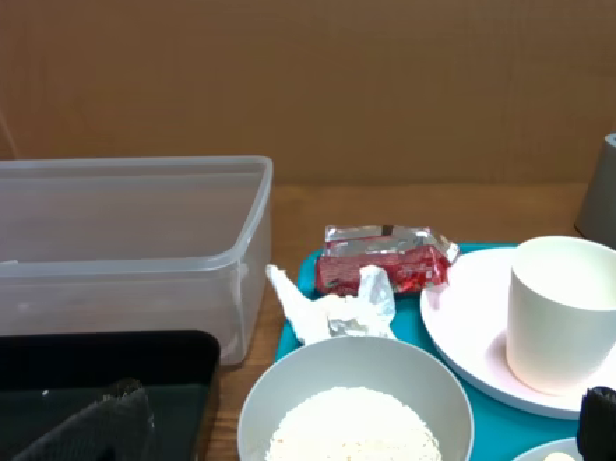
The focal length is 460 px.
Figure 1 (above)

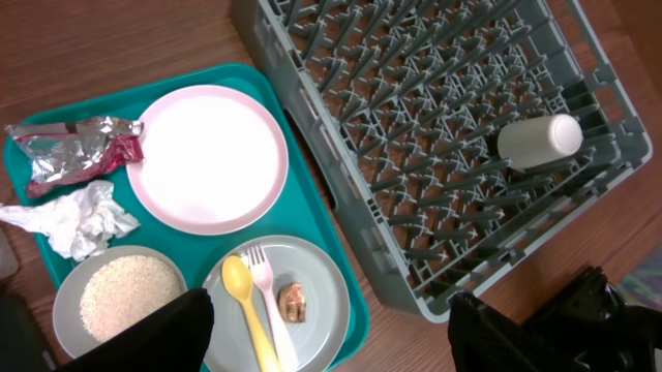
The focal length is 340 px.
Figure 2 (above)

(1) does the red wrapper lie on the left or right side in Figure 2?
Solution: left
